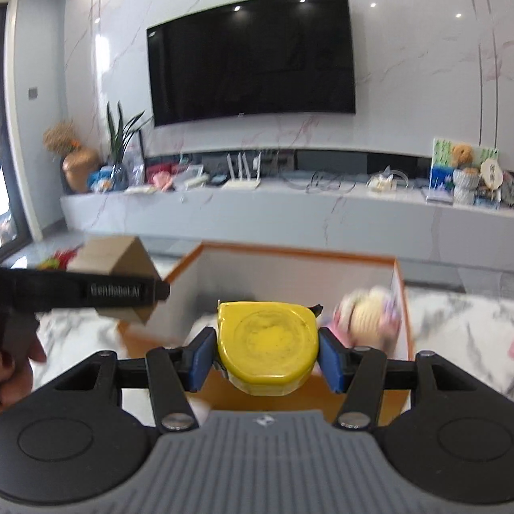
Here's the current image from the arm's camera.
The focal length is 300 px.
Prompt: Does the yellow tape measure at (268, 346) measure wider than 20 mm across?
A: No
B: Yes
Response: B: Yes

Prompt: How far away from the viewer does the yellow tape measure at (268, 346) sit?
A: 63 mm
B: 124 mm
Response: B: 124 mm

